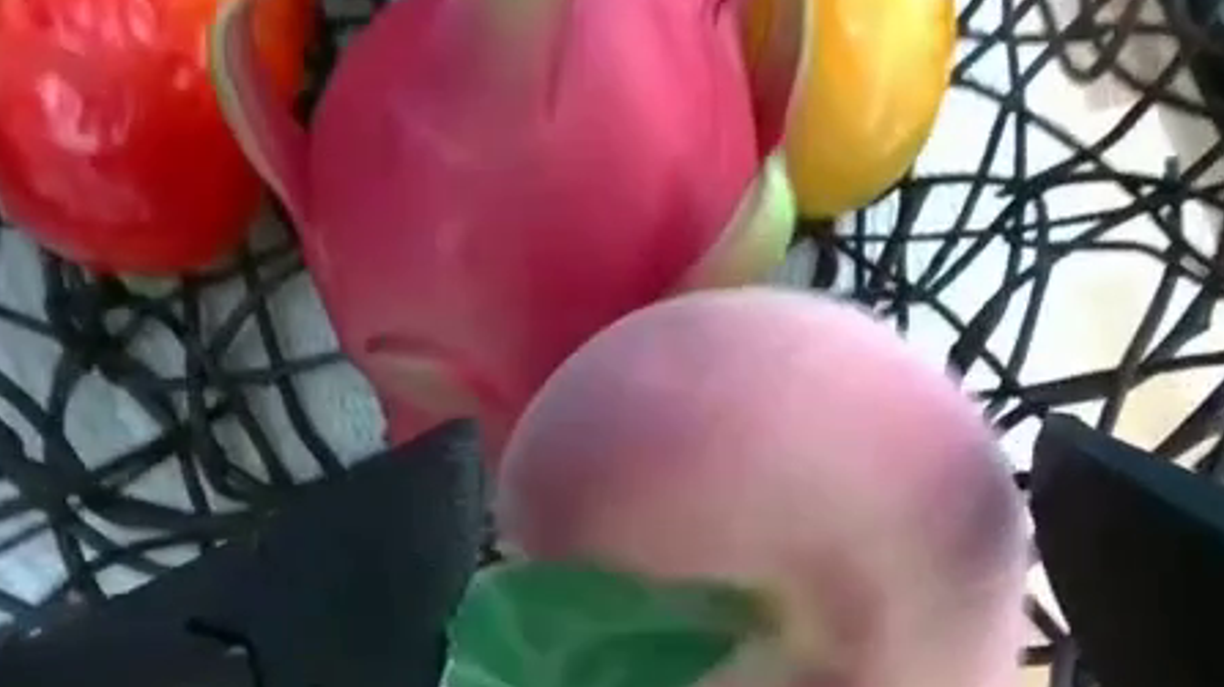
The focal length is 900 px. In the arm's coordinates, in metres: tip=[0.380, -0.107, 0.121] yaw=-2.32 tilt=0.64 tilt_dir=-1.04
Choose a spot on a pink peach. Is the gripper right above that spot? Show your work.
Pink peach: at (754, 546)
Going straight down, the gripper lands at: (783, 477)
Gap right in the picture ~ -0.005 m
Gap up in the picture ~ -0.008 m
Picture right, in the arm's axes = (cos(yaw), sin(yaw)) = (cos(-2.32), sin(-2.32)) = (-0.681, -0.732)
Picture up, in the arm's axes = (-sin(yaw), cos(yaw)) = (0.732, -0.681)
Move = gap right * picture right + gap up * picture up = -0.005 * (-0.681, -0.732) + (-0.008) * (0.732, -0.681) = (-0.002, 0.009) m
New position = tip + move = (0.380, -0.107) + (-0.002, 0.009) = (0.378, -0.098) m
Distance to move = sqrt((-0.002)**2 + 0.009**2) = 0.009 m
Lined up (within 0.02 m)? 0.009 < 0.02, so yes
